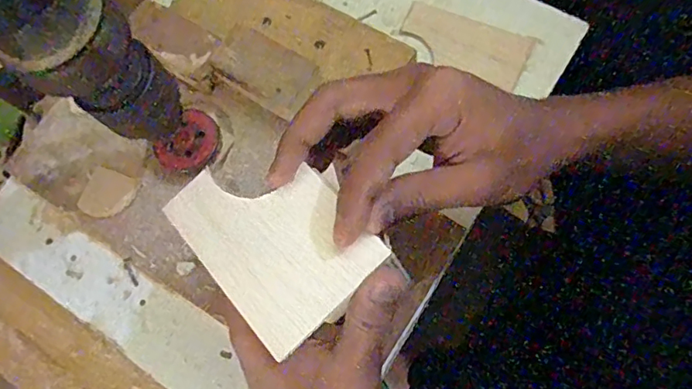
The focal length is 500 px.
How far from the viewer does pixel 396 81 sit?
0.24m

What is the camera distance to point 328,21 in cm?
39.3

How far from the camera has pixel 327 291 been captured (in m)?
0.23

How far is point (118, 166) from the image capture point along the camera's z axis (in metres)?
0.40

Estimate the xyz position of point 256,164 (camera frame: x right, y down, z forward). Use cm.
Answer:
(-6.8, -2.3, 38.1)

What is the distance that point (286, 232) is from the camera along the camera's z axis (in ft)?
0.79

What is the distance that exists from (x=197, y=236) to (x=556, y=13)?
1.048 feet

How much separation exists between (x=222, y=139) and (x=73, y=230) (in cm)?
13.6

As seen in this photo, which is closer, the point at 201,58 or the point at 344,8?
the point at 201,58

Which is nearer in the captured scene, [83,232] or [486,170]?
[486,170]

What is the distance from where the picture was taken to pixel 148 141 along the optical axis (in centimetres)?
39.4

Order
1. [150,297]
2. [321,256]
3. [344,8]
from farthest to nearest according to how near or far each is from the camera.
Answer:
1. [344,8]
2. [150,297]
3. [321,256]

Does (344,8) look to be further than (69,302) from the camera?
Yes

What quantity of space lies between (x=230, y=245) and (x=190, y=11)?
0.777 ft

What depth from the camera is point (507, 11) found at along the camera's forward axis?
0.40 meters

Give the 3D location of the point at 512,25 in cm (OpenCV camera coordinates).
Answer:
(12.9, -13.2, 39.1)

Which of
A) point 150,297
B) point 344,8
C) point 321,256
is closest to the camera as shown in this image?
point 321,256

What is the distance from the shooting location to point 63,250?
390 mm

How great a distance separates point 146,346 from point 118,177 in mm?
132

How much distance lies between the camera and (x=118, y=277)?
0.38 metres

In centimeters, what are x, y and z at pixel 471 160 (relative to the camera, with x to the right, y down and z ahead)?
(5.9, -1.6, 23.5)

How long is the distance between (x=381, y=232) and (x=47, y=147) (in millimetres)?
319

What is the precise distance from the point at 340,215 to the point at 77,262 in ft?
0.84
